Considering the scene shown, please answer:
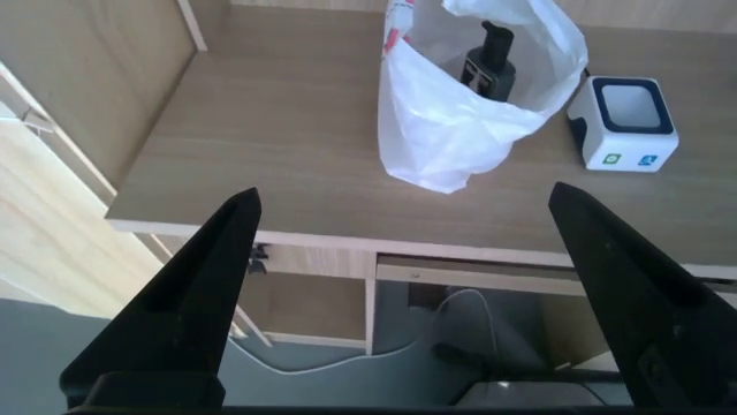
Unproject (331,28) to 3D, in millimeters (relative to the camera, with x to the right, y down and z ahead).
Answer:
(-50, -317, 649)

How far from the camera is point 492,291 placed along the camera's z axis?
1109 mm

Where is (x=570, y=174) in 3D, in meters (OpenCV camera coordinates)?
(0.265, -0.050, 0.476)

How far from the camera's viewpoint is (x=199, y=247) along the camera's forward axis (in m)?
0.097

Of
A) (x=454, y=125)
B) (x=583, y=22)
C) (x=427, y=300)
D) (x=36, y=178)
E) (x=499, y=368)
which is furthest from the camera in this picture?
(x=427, y=300)

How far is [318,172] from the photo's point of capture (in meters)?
0.469

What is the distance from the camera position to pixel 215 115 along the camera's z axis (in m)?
0.522

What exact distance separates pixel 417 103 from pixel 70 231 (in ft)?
1.776

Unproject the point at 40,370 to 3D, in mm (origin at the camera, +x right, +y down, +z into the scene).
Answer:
(-857, 419, 1032)

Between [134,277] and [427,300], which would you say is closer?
[134,277]

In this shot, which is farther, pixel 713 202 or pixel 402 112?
pixel 713 202

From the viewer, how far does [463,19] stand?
1.732 feet

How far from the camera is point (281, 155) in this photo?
19.06 inches

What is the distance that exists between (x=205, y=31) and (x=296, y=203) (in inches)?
13.94

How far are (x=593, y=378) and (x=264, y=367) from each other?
0.846 metres

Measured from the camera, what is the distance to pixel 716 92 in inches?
22.49

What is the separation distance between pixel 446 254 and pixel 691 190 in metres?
0.328

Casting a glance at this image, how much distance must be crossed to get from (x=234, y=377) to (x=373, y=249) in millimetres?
754

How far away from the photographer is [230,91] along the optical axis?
1.808 ft

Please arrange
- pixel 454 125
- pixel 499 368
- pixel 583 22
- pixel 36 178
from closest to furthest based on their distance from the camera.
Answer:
pixel 454 125 → pixel 36 178 → pixel 583 22 → pixel 499 368

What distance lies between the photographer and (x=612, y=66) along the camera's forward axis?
23.78 inches

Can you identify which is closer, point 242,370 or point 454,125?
point 454,125

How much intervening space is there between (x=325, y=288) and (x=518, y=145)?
646 mm
